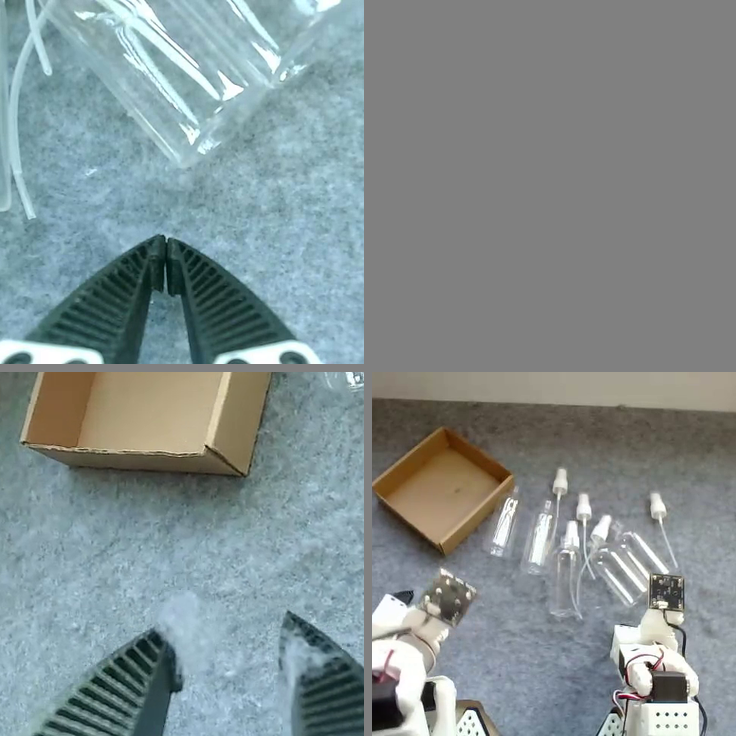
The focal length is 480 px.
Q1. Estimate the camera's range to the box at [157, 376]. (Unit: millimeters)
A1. 307 mm.

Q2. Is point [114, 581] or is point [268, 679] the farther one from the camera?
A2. Point [114, 581].

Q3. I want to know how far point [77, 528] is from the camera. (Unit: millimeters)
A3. 326 mm.

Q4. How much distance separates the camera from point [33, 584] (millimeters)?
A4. 342 mm.

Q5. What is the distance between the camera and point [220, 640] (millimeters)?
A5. 246 mm.

